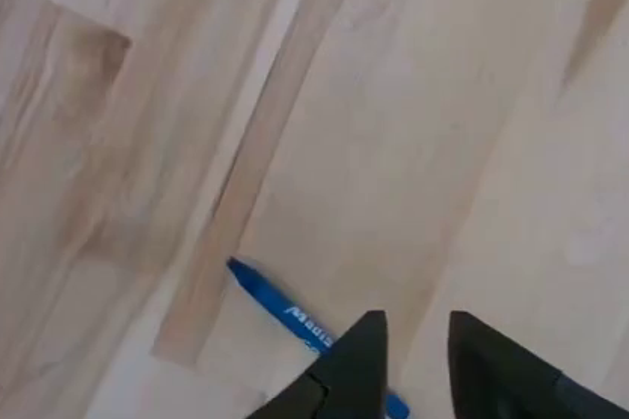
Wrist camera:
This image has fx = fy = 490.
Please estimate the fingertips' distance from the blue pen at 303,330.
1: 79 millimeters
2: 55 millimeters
1
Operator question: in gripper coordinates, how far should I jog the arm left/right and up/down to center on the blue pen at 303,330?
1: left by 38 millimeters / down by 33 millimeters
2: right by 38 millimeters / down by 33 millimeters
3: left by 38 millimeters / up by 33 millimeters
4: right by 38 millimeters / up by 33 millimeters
1
